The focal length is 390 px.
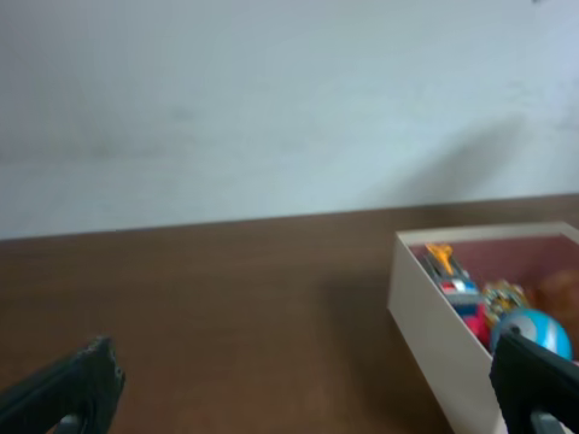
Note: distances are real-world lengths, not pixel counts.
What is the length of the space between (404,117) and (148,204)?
1.387ft

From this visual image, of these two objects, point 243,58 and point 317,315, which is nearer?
point 317,315

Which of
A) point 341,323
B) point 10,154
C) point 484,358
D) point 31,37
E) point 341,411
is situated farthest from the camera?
point 10,154

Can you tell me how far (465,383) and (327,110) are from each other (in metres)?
0.435

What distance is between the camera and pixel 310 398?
32.2cm

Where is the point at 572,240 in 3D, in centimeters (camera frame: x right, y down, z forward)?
(28.9, 2.4, 38.2)

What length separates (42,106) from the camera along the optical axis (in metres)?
0.531

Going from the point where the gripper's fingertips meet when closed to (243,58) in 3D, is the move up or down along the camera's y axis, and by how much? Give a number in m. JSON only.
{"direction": "up", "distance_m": 0.253}

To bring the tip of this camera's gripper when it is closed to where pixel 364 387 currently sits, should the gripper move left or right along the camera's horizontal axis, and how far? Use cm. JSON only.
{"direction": "right", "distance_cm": 6.0}

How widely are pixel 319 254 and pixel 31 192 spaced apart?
0.418 m

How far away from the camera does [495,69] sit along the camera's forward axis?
61.0 centimetres

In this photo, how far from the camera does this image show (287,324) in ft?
1.336

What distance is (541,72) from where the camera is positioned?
0.627m

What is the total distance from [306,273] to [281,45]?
316mm

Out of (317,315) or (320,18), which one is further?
(320,18)

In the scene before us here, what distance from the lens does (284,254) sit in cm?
53.8

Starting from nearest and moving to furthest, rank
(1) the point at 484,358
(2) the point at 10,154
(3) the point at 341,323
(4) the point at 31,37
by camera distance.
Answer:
(1) the point at 484,358 < (3) the point at 341,323 < (4) the point at 31,37 < (2) the point at 10,154

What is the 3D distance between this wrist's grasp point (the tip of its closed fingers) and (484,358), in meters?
0.197

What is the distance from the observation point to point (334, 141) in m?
0.616

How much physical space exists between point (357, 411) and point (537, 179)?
61.9 cm

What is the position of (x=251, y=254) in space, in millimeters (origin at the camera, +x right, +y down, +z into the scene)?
(-51, 52, 540)

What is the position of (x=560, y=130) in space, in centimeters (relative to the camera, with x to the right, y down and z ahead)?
(49.0, -15.6, 67.7)

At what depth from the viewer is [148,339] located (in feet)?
1.288

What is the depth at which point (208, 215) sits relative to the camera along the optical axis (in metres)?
0.632

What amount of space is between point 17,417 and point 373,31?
0.600 meters

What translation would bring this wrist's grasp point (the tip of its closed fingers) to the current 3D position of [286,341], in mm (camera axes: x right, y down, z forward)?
(-7, 89, 290)

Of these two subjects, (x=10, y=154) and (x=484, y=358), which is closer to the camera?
(x=484, y=358)
